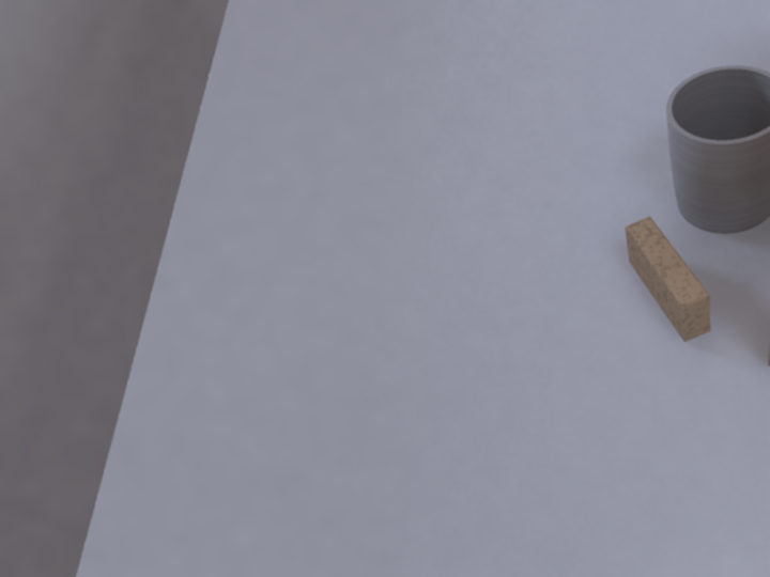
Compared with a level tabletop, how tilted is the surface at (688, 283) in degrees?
0°
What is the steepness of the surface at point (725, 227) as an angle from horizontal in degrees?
85°
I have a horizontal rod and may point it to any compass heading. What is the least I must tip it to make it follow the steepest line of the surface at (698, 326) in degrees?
90°
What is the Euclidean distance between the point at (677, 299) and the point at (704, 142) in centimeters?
6.7 centimetres
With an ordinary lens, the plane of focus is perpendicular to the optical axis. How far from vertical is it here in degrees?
48°
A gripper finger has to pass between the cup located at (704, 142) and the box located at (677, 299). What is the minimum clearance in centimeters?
2.2 centimetres
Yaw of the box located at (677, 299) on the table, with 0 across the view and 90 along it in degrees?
73°
